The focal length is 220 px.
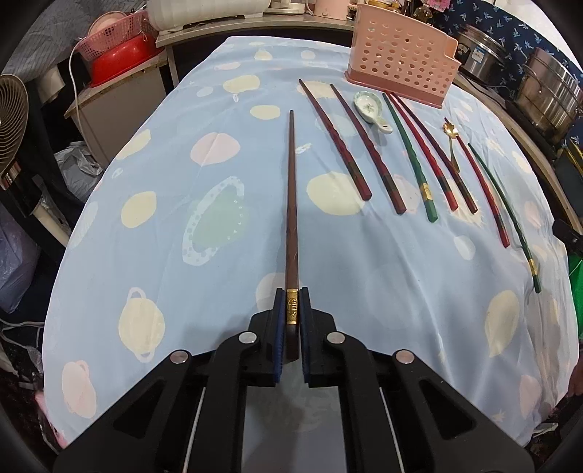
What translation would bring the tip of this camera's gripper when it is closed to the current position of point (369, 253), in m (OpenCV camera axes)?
(0.053, -0.023, 0.015)

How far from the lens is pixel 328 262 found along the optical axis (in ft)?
0.459

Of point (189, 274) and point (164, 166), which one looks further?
point (164, 166)

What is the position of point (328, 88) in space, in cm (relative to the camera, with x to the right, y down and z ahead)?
(5.3, -21.5, 27.3)

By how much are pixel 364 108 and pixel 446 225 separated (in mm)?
178

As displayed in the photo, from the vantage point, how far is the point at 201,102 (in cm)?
23.1

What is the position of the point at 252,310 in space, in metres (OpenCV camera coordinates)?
(-0.022, 0.042, 0.121)

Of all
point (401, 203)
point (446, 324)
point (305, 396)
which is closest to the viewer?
point (305, 396)

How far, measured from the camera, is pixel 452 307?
128 mm

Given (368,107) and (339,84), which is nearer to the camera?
(368,107)

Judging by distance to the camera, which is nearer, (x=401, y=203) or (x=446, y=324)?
(x=446, y=324)

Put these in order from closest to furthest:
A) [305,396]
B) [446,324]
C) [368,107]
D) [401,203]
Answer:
1. [305,396]
2. [446,324]
3. [401,203]
4. [368,107]

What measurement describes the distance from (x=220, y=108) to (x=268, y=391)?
275 mm

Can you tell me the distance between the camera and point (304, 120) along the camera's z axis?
222 millimetres

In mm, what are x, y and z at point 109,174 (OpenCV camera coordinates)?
(-186, -63, 166)

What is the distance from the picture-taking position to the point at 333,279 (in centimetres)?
13.5

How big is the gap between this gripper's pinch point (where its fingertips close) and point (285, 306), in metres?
0.019

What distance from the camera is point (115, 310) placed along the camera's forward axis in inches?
4.23

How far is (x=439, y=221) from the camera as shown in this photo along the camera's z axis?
169 millimetres

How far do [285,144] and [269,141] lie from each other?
0.051ft

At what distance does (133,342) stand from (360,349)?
0.127m

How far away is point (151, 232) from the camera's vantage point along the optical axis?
0.138 meters

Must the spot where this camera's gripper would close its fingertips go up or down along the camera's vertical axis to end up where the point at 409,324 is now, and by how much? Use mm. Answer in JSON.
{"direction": "down", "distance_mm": 22}

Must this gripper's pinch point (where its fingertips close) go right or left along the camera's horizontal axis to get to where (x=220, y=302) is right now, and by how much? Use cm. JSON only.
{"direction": "left", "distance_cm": 4.1}

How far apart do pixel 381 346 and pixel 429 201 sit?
0.133 meters

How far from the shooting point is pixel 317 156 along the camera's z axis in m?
0.192

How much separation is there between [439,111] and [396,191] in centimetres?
28.1
